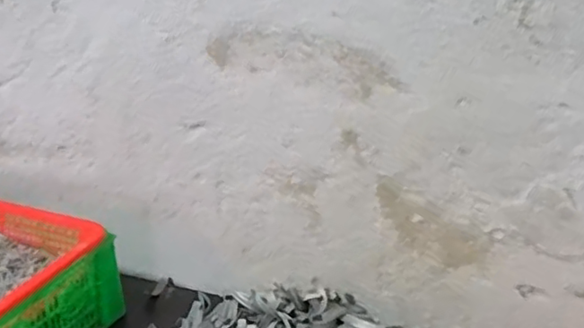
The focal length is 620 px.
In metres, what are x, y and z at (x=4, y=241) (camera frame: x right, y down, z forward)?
(-0.320, 0.086, 0.651)

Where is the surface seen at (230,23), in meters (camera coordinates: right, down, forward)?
(-0.062, -0.132, 0.612)

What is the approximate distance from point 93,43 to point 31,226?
21.4 centimetres

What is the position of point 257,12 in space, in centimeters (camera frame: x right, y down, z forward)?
(-3.6, -13.9, 59.8)

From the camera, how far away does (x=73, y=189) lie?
0.741m

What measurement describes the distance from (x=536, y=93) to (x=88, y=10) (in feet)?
1.454

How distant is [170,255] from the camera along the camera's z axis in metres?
0.727

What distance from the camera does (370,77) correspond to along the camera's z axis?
584 millimetres

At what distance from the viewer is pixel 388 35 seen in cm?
56.8

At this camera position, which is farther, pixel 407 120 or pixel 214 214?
pixel 214 214

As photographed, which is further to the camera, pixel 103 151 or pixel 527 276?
pixel 103 151

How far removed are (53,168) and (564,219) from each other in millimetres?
557

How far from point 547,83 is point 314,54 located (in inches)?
7.82

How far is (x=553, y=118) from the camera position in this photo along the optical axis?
0.547 meters

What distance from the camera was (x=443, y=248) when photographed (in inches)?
24.21

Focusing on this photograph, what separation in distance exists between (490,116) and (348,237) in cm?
18.0

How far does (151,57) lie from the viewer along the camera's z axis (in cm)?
65.3

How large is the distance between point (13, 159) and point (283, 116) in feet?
1.231

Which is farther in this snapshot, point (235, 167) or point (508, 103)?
point (235, 167)

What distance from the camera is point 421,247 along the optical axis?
622 mm

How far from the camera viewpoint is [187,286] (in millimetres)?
727
